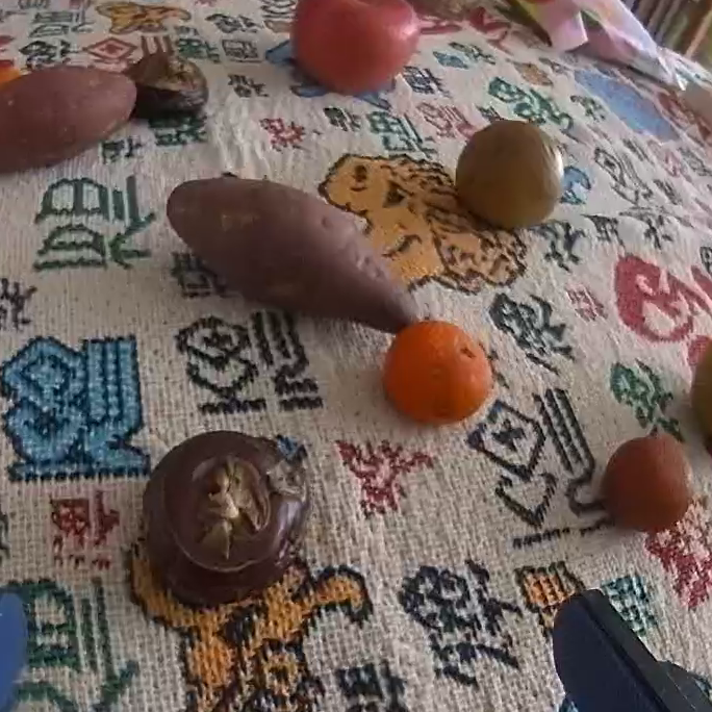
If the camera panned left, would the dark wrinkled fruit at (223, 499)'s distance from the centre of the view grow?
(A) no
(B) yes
(A) no
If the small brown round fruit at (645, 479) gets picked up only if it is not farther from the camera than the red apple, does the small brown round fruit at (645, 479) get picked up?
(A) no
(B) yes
(B) yes
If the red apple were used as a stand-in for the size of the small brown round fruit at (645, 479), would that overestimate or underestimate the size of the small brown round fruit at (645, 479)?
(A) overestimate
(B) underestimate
(A) overestimate
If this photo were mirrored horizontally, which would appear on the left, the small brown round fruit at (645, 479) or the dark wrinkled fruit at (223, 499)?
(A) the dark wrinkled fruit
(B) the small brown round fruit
(B) the small brown round fruit
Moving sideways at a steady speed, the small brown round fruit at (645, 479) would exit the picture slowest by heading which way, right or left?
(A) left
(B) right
(A) left
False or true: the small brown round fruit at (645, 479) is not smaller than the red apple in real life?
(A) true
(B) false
(B) false
